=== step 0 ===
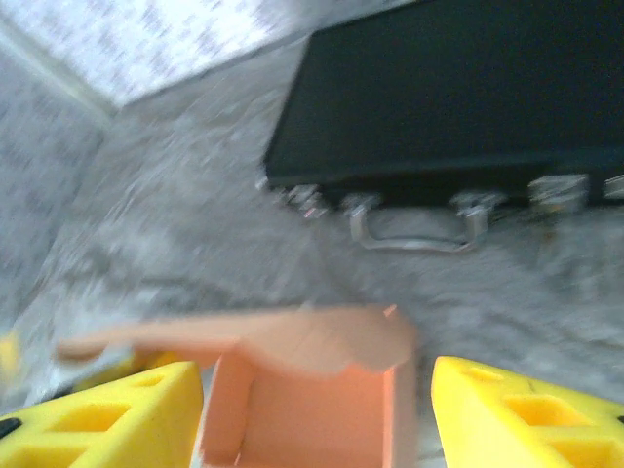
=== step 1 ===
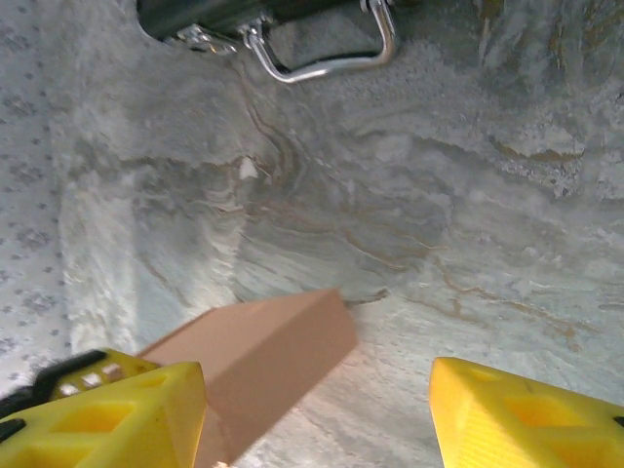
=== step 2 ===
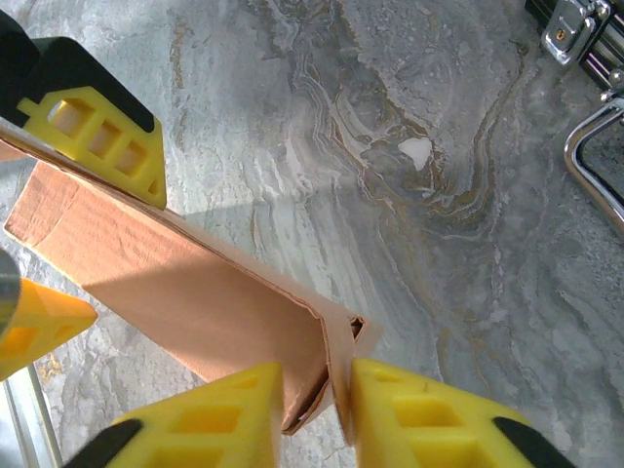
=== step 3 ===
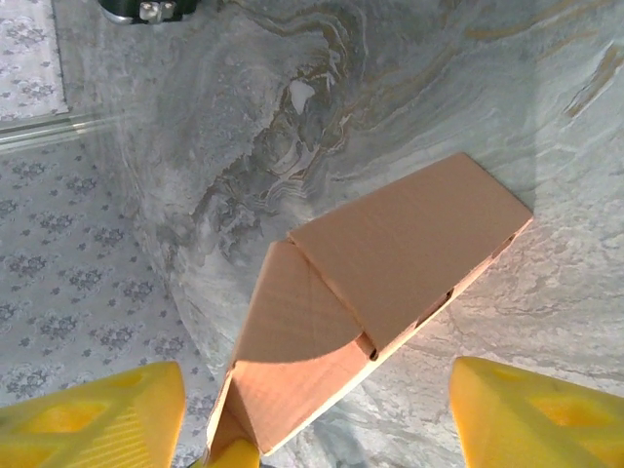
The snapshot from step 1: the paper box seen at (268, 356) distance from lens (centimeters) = 20
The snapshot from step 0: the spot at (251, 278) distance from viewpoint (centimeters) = 39
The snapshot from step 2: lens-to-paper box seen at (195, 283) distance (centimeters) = 12
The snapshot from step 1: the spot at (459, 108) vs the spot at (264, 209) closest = spot at (459, 108)
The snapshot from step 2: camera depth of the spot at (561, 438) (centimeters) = 18
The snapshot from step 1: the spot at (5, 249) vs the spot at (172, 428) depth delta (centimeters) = 56
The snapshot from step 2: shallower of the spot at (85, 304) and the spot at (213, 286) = spot at (213, 286)
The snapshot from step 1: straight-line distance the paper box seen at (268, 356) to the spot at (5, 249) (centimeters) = 67
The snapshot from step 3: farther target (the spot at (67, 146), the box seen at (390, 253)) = spot at (67, 146)
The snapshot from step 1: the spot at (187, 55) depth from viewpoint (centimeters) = 36
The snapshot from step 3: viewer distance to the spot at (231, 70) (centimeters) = 27
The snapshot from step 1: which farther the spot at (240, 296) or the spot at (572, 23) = spot at (240, 296)
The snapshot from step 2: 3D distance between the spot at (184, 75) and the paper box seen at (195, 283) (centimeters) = 23
